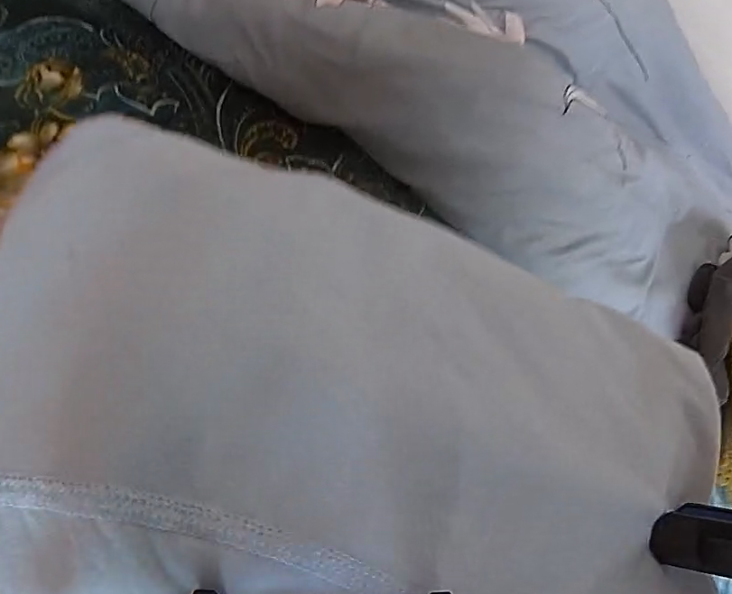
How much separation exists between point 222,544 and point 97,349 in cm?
5.9

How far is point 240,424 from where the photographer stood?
0.13 metres

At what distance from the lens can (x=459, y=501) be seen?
147 mm

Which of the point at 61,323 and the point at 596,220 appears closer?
the point at 61,323

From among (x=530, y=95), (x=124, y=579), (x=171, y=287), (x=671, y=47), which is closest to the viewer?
(x=124, y=579)

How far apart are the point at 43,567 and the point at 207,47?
1.524ft

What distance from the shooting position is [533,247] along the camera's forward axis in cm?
46.6

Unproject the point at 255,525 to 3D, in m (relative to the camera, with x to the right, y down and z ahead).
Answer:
(-0.025, 0.052, 0.119)

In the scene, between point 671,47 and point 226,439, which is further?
point 671,47

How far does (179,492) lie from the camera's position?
118mm

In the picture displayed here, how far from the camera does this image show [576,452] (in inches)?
6.70

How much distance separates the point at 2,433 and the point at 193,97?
40.1cm

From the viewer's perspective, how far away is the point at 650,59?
2.441 ft

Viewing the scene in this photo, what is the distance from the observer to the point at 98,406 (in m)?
0.12

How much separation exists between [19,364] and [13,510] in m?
0.04

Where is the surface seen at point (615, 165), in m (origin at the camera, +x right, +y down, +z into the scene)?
(0.223, -0.131, 0.464)

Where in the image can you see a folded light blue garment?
[308, 402]

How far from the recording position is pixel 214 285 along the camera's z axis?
14.6cm

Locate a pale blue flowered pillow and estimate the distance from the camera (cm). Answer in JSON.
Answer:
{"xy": [452, 59], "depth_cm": 40.6}
